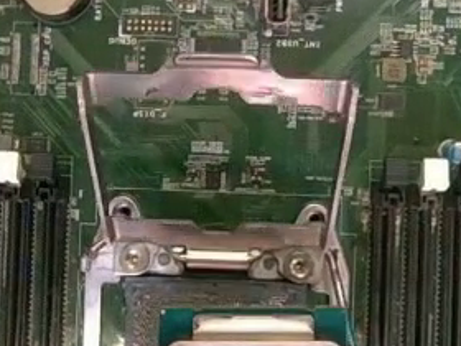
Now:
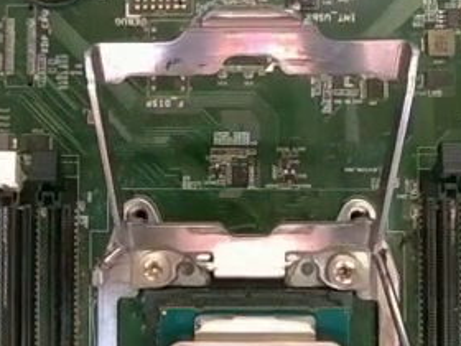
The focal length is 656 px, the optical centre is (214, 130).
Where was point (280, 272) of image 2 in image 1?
[244, 265]
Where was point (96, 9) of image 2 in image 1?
[92, 28]
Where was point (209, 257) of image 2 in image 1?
[183, 250]
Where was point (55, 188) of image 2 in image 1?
[50, 185]
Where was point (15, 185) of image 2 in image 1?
[16, 181]
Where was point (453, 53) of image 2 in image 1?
[404, 79]
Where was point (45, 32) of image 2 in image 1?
[47, 47]
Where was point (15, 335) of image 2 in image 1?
[11, 311]
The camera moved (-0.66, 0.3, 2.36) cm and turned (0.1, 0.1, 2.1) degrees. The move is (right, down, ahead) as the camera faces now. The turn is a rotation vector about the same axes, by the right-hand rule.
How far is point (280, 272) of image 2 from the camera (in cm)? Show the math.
In image 1: (244, 265)
Lens distortion: small
Without the rotation = (244, 265) rotated by (-0.1, -0.1, -2.1) degrees = (248, 265)
Disparity in x = 248 - 280 = -32 px
Pixels from centre = 248 - 214 = 34 px
Depth = (focal length * move right - pixels from centre * move ahead) / disparity = (656 * (-0.66) - 34 * 2.36) / (-32) = (-432.96 - 80.24) / (-32) = -513.2 / (-32) = 16.0 cm
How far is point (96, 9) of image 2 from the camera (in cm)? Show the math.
In image 1: (92, 28)
Lens distortion: small
Without the rotation = (92, 28) rotated by (-0.1, -0.1, -2.1) degrees = (87, 34)
Disparity in y = 34 - 9 = 25 px
Pixels from centre = 34 - 130 = -96 px
Depth = (focal length * move down - pixels from centre * move ahead) / disparity = (656 * 0.3 - (-96) * 2.36) / 25 = (196.8 - (-226.56)) / 25 = 423.36 / 25 = 16.9 cm
